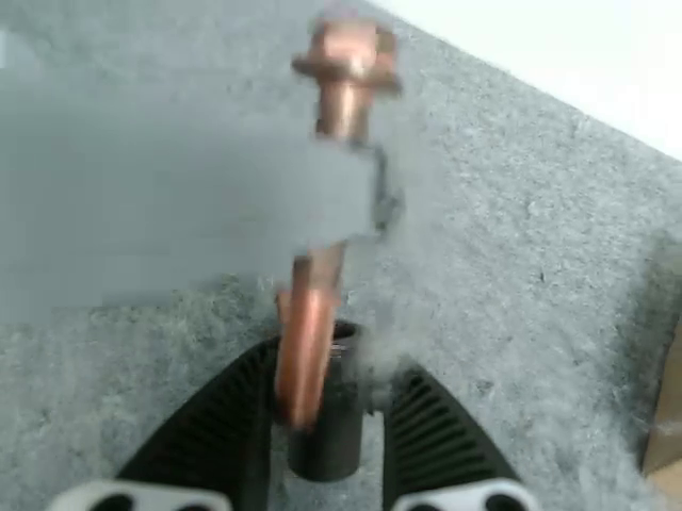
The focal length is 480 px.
<question>I'd like to know which is nearer the camera: point (453,184) or the black sleeve located at (325,439). Reply in plain English.</question>
<answer>The nearer to the camera, of point (453,184) and the black sleeve located at (325,439), is the black sleeve located at (325,439).</answer>
<question>Estimate how far from the lens point (530,309) is. No need to be exact. Reply in plain English.</question>
<answer>Point (530,309) is at a depth of 25 cm.</answer>
<question>Find which of point (540,158) and point (497,369) lies farther from the camera. Reply in plain English.</question>
<answer>When point (540,158) and point (497,369) are compared by camera distance, the farther is point (540,158).</answer>
<question>What's the distance between point (530,309) and point (52,330)? No need to be exact. Reply in plain English.</question>
<answer>The straight-line distance between point (530,309) and point (52,330) is 22 cm.</answer>
